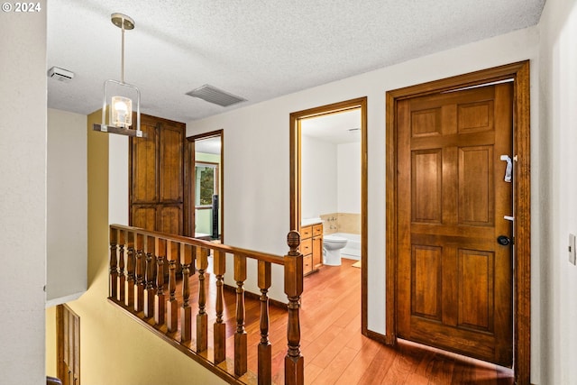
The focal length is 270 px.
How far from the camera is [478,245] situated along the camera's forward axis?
206cm

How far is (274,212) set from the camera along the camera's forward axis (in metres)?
3.28

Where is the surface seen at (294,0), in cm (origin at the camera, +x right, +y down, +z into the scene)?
(3, -112, 158)

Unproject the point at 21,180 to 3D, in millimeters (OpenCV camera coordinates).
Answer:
(-800, -35, 813)

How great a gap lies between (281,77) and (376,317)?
7.93 feet

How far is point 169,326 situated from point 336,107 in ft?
8.38

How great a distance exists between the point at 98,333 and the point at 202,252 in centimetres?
260

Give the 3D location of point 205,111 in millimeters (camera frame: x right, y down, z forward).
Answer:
(-1161, -1129, 3781)

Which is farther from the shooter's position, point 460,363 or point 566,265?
point 460,363

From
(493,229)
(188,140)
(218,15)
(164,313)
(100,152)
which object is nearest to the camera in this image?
(218,15)

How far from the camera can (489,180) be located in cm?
203

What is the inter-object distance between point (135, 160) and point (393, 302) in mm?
3607

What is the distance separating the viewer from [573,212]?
1187 mm

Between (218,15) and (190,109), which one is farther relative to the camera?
(190,109)

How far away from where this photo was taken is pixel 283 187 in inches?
126

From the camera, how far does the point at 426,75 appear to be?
2.22 m

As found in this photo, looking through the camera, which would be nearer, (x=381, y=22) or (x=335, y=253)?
(x=381, y=22)

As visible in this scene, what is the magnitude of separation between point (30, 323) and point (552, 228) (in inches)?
93.4

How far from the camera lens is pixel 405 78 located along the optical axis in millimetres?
2316

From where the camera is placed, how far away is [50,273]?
11.7 ft

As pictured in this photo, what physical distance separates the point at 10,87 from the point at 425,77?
2488 mm

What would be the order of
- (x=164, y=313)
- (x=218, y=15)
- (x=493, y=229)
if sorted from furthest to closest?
(x=164, y=313) → (x=493, y=229) → (x=218, y=15)

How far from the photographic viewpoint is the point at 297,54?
2203mm
